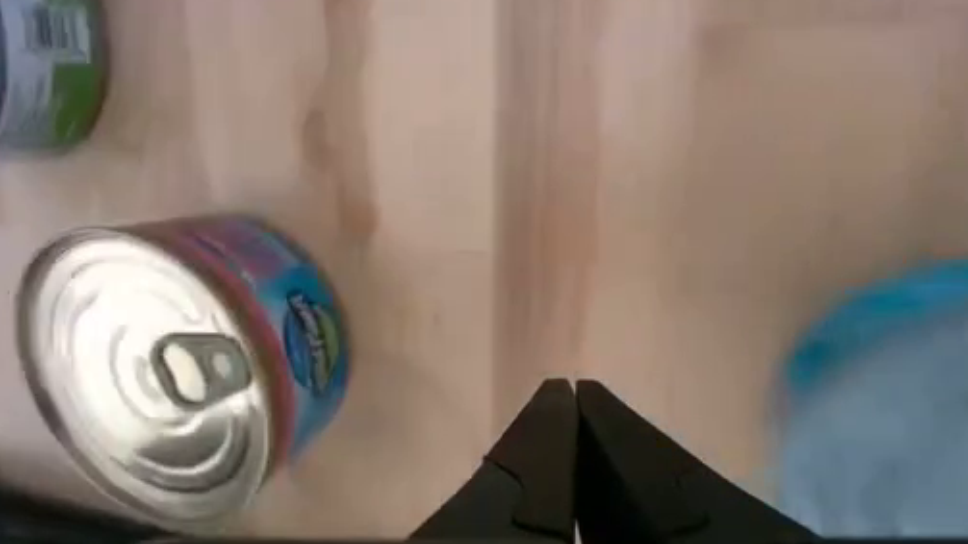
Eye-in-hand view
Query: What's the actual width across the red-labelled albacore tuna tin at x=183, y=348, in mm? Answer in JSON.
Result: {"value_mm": 85}
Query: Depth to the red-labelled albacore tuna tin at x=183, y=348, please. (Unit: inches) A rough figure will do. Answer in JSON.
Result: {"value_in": 7}
